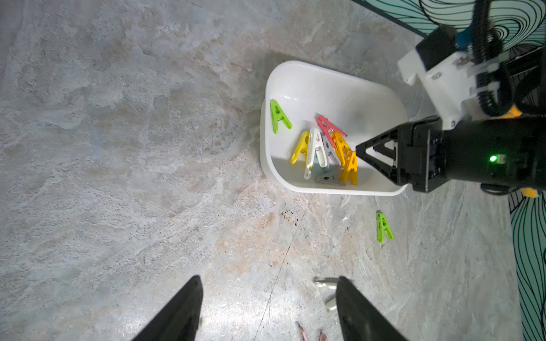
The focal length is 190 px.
[request] Left or right of the gripper: the white storage box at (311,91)?
[reply] right
[request] To aim at the white storage box, must I shift up or down in what my camera sees?
[reply] up
[request] From the fingertips, how far forward (along the gripper axis) is the yellow clothespin at (304,139)?
[reply] 23.8 cm
[request] Looking at the image, is the yellow clothespin at (304,139) situated on the gripper's left or right?
[reply] right
[request] Forward distance along the gripper's pointing direction, fingertips to the white storage box?
[reply] 27.4 cm
